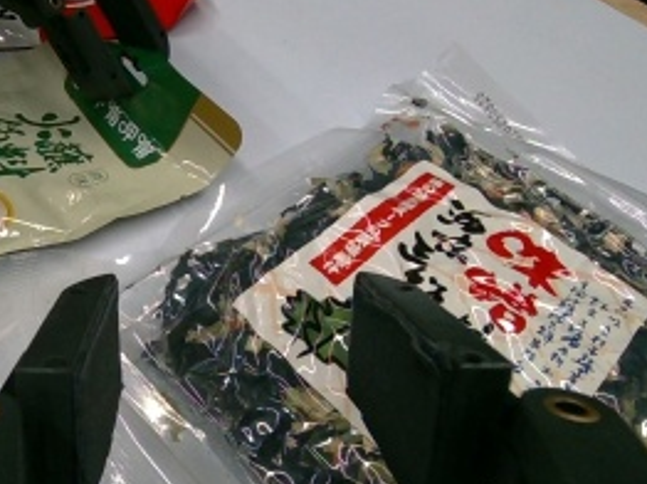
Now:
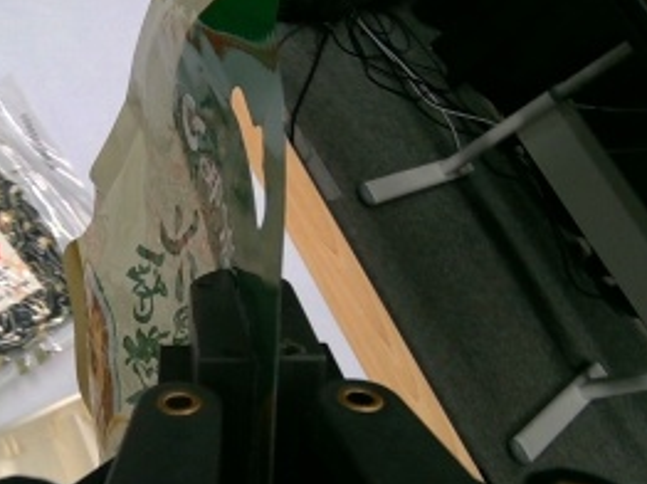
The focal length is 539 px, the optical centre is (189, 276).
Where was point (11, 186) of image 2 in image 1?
[524, 173]
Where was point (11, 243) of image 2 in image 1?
[575, 247]
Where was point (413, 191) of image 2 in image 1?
out of view
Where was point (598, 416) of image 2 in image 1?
out of view
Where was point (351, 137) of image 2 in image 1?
hidden
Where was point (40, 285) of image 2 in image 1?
out of view
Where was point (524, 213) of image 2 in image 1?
out of view
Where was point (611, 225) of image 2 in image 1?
out of view
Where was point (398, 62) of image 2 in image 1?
out of view
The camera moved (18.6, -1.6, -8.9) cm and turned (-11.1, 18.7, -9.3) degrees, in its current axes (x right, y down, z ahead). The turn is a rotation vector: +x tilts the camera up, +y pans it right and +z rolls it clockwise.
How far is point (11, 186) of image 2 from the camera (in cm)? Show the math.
Same point in image 1: (524, 173)
Lens distortion: small
Corrected for the turn = (524, 173) rotated by (11.1, -18.7, 9.3) degrees = (343, 119)
Parallax in x = 343 − 11 = 332 px
Pixels from centre = 343 − 189 = 154 px
Depth = (focal length × move right − pixels from centre × move ahead) ÷ parallax = (539 × 18.6 − 154 × (-8.9)) ÷ 332 = (10025.4 − (-1370.6)) ÷ 332 = 11396 ÷ 332 = 34.3 cm
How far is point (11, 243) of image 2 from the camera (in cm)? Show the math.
Same point in image 1: (575, 247)
Lens distortion: small
Corrected for the turn = (575, 247) rotated by (11.1, -18.7, 9.3) degrees = (365, 194)
Parallax in x = 365 − 11 = 354 px
Pixels from centre = 365 − 189 = 176 px
Depth = (focal length × move right − pixels from centre × move ahead) ÷ parallax = (539 × 18.6 − 176 × (-8.9)) ÷ 354 = (10025.4 − (-1566.4)) ÷ 354 = 11591.8 ÷ 354 = 32.7 cm
